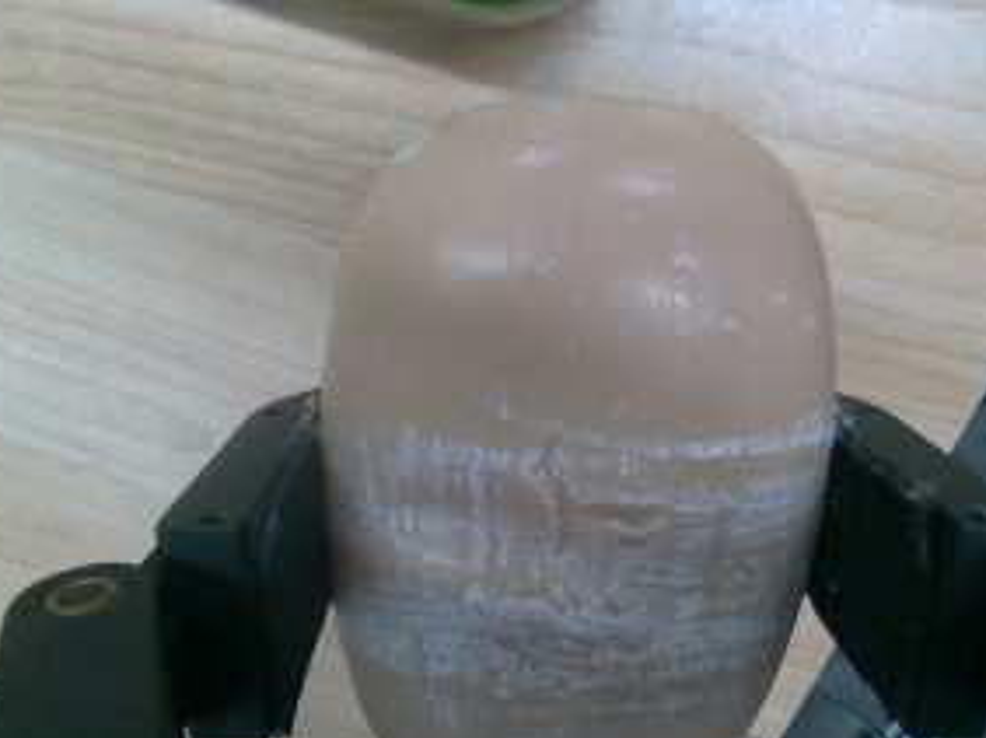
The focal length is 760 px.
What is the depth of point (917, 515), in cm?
7.2
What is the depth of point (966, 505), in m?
0.071
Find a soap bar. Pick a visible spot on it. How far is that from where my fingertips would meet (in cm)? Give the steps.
Where the fingertips would meet: at (579, 463), depth: about 11.2 cm
Soap bar: at (578, 396), depth: about 7.0 cm
Ahead = object depth - fingertip depth = 7.0 - 11.2 = -4.2 cm
Right of the fingertips: about -0.3 cm
Down from the fingertips: about -0.9 cm
Distance = sqrt(ahead^2 + right^2 + down^2) = sqrt((-4.2)^2 + (-0.3)^2 + (-0.9)^2) = 4.3 cm
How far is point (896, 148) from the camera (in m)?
0.138
